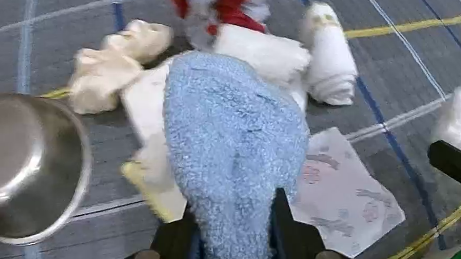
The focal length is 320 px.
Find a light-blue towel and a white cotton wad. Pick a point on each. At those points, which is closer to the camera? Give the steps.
Light-blue towel: pixel (237, 137), depth ≈ 12.3 cm
White cotton wad: pixel (331, 75), depth ≈ 24.5 cm
Comparison: 12.3 < 24.5
Closer: light-blue towel
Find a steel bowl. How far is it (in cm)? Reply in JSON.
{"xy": [23, 160], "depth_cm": 17.8}
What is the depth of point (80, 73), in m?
0.227
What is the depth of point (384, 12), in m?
0.369
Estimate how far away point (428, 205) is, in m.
0.235
